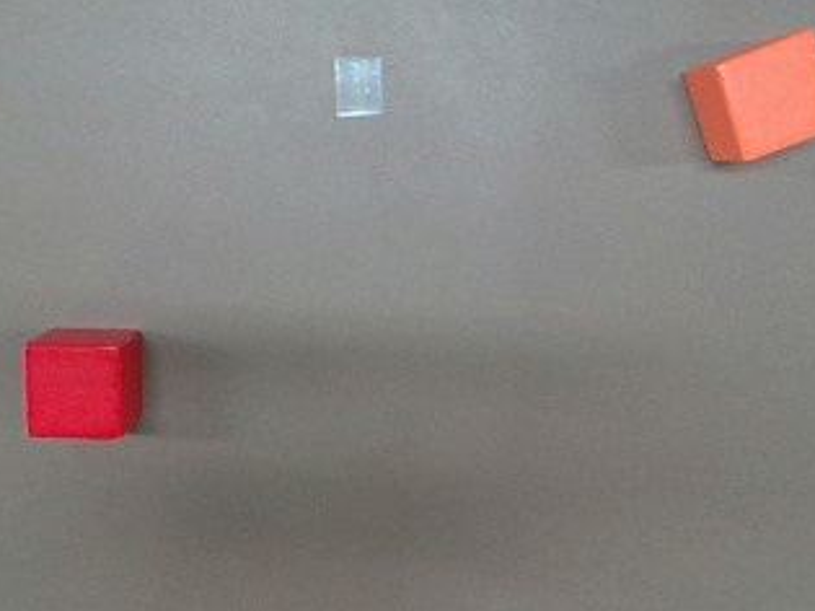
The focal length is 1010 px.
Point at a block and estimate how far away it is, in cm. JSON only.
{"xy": [764, 97], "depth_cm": 47.1}
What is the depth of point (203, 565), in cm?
56.8
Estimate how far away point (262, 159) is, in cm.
52.7
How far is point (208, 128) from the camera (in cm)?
52.5
